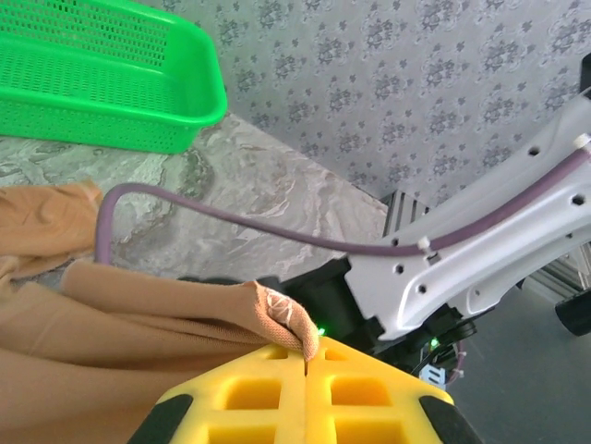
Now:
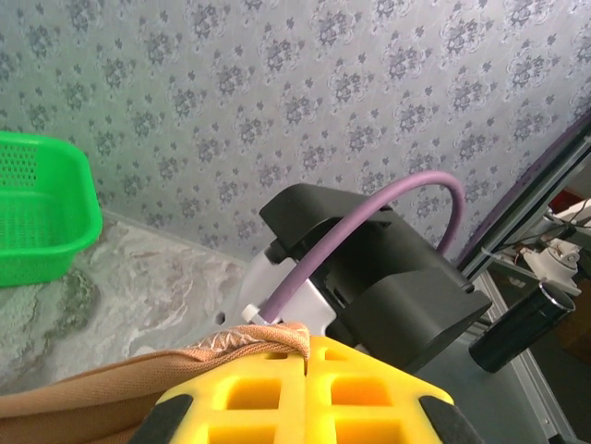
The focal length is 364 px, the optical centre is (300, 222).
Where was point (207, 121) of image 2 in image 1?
[335, 18]
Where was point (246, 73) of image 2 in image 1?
out of view
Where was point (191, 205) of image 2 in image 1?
[299, 110]
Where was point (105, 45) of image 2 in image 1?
out of view
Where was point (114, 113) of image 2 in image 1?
[242, 0]
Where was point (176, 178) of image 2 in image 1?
[290, 79]
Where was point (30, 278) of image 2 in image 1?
[160, 147]
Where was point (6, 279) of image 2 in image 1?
[141, 143]
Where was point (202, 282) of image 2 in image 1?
[303, 184]
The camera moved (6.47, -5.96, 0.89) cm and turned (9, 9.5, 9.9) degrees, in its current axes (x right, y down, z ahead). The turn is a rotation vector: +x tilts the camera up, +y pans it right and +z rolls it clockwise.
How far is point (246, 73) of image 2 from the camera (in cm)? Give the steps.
In image 1: out of view, so can't triangulate
Depth ≈ 56.0 cm
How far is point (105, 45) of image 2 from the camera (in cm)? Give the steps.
In image 1: out of view, so can't triangulate
Depth ≈ 55.0 cm
